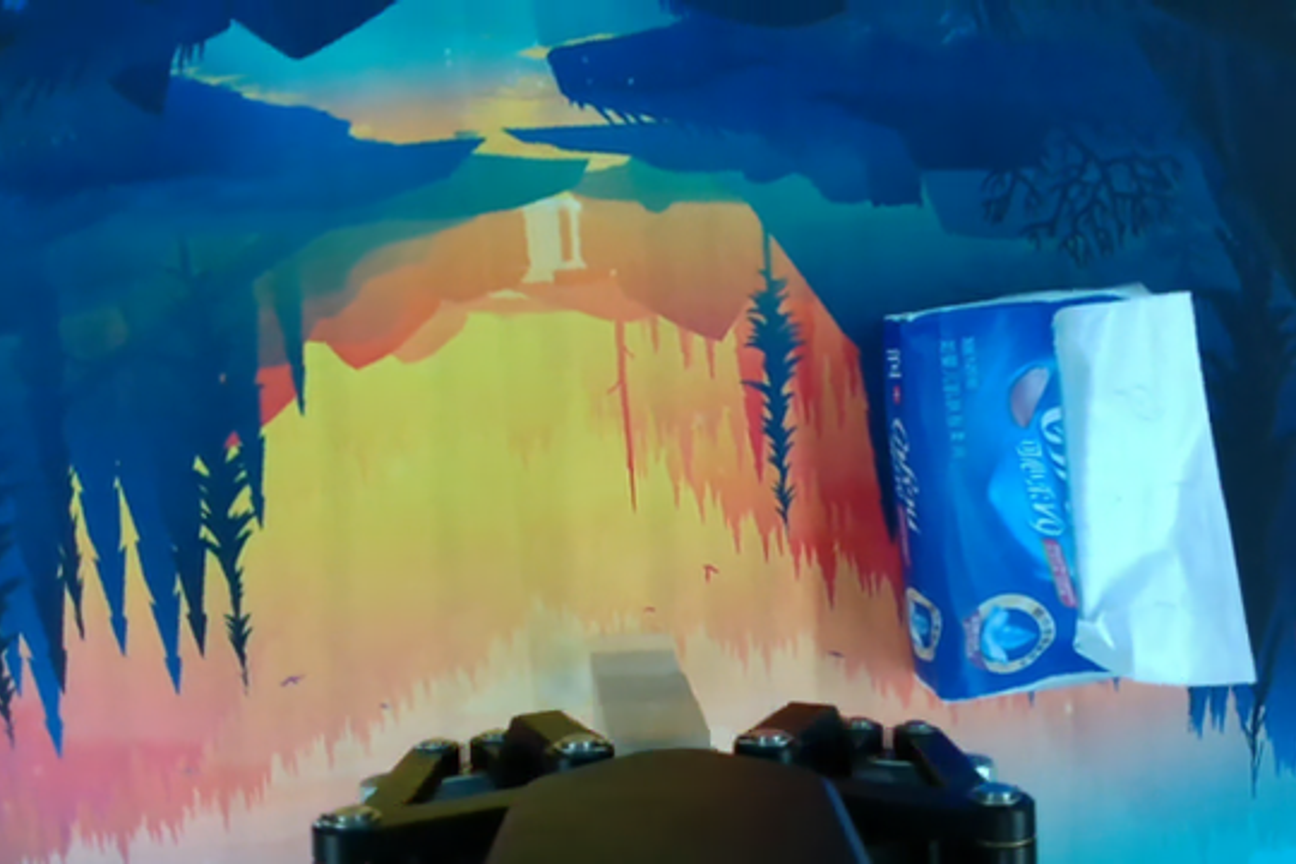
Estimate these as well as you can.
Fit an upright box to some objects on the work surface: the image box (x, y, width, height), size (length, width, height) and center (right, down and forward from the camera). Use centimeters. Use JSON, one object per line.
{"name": "blue tissue pack", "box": [886, 293, 235, 408], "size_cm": [13.7, 6.3, 5.4], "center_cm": [12.3, 2.2, 39.4]}

